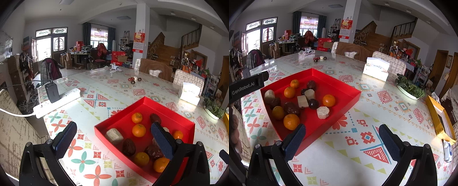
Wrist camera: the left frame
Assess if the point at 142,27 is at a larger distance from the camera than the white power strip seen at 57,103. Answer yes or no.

yes

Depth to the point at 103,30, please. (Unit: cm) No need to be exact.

508 cm

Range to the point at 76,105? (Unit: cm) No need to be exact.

32 cm

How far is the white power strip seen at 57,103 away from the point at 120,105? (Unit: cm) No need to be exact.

24 cm

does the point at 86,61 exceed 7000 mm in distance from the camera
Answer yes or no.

no

